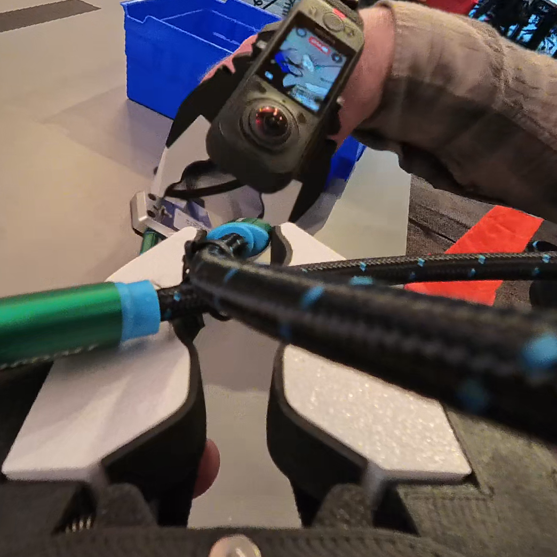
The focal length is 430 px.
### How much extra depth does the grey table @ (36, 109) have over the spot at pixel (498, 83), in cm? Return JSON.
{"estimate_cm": 13.5}

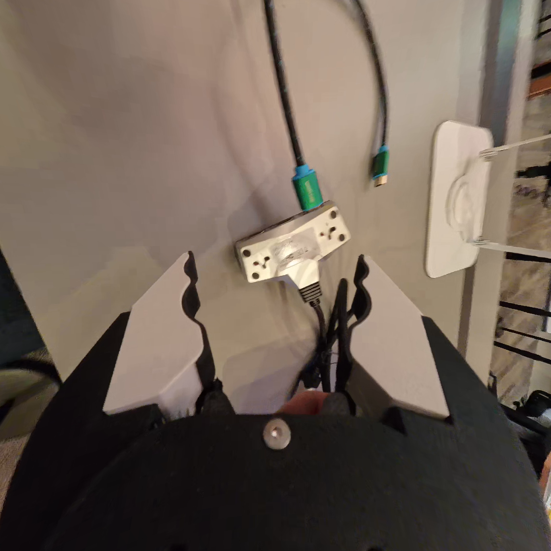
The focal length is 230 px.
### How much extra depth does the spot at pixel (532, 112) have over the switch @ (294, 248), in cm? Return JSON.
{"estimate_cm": 187.8}

